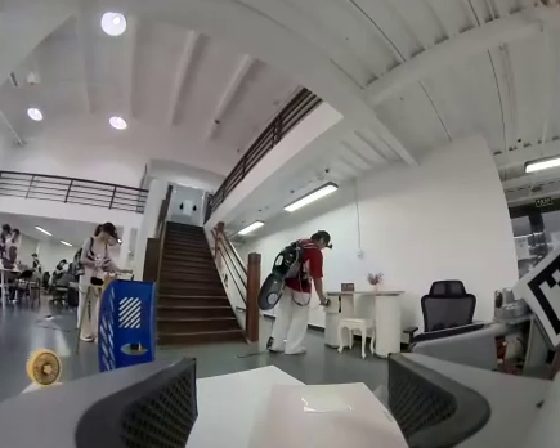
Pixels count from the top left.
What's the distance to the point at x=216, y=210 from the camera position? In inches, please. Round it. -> Maybe 208 in.
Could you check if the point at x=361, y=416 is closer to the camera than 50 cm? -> Yes
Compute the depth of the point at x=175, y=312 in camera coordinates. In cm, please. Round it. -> 253 cm from the camera.
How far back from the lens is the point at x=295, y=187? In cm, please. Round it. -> I'd estimate 361 cm.
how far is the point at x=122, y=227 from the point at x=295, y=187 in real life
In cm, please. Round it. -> That's roughly 532 cm.
